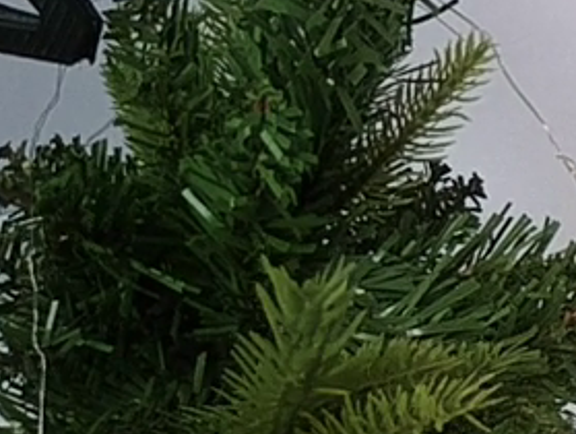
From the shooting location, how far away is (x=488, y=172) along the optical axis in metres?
0.689

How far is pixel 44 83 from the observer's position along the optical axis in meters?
0.632

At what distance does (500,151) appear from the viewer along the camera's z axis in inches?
26.31

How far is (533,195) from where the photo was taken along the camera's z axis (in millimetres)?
652

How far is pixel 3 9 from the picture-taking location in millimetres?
195

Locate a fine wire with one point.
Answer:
(34, 300)

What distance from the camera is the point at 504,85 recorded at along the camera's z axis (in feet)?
2.096

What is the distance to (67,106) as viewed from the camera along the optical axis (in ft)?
2.169
